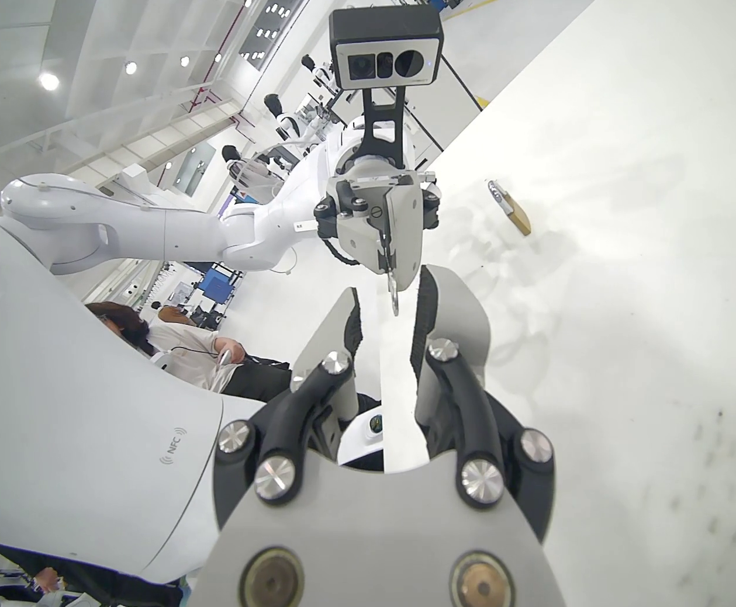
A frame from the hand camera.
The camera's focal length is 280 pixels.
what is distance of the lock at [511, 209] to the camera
10.6 inches.
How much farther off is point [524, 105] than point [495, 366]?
6.0 inches.
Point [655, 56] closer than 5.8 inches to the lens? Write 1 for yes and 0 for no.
0
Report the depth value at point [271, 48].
183.3 inches.
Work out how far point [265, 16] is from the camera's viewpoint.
170.0 inches.
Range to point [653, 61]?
9.7 inches.
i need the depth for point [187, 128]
193.3 inches.
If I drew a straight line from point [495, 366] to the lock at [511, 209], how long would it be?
6.1 inches.
